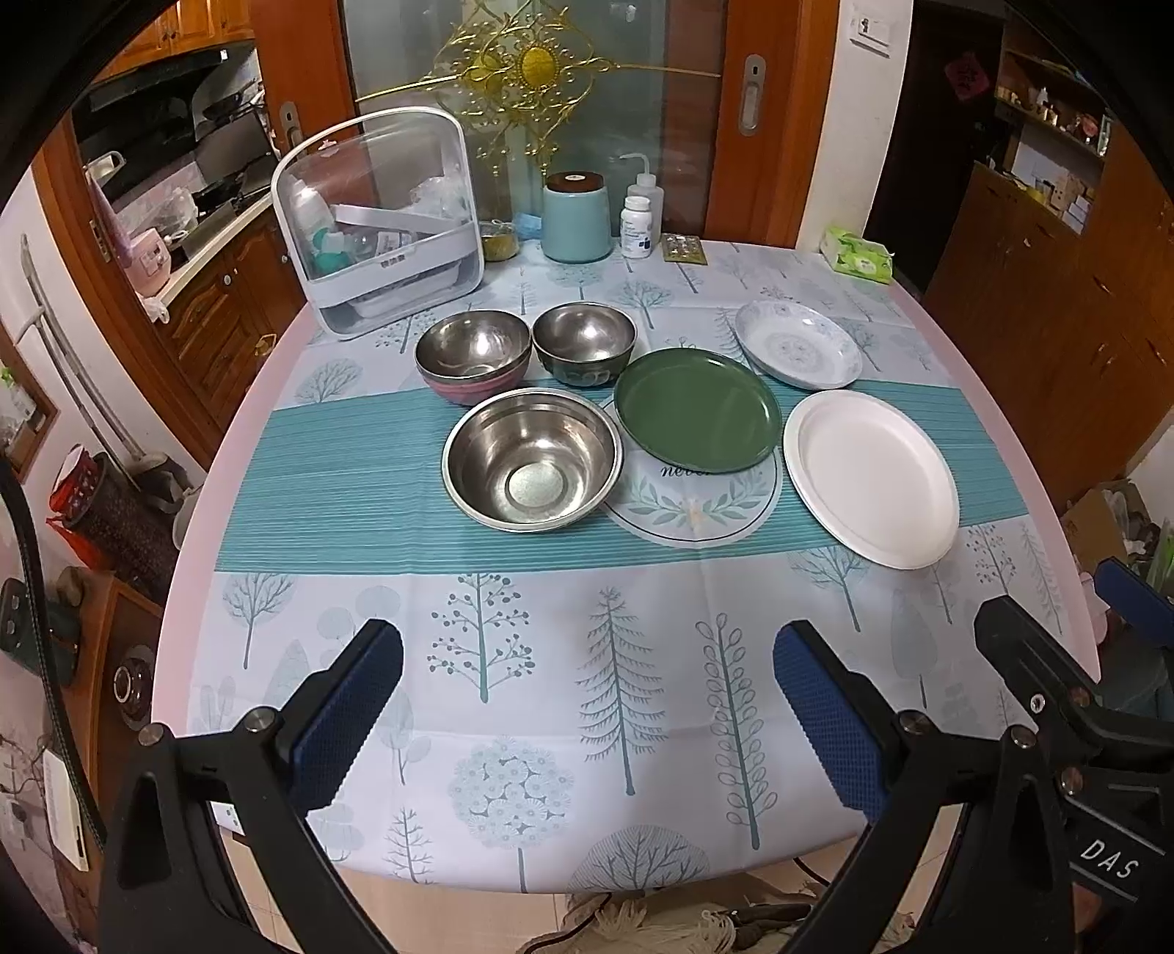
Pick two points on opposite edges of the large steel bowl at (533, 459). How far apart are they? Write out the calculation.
Actual size ≈ 15.1 cm
Opposite edges: (442, 460), (623, 460)
Size in the image = 623 - 442 = 181 px
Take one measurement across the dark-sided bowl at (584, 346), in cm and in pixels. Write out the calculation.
Actual size ≈ 10.5 cm
Opposite edges: (534, 345), (635, 345)
Size in the image = 635 - 534 = 101 px
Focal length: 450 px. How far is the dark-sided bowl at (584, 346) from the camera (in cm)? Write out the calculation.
Depth = focal length × actual size / size in the image = 450 × 10.5 / 101 = 46.8 cm
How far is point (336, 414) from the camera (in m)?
0.468
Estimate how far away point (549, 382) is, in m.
0.485
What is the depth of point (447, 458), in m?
0.366
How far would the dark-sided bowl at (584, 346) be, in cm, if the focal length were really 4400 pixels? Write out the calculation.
Depth = focal length × actual size / size in the image = 4400 × 10.5 / 101 = 457.4 cm
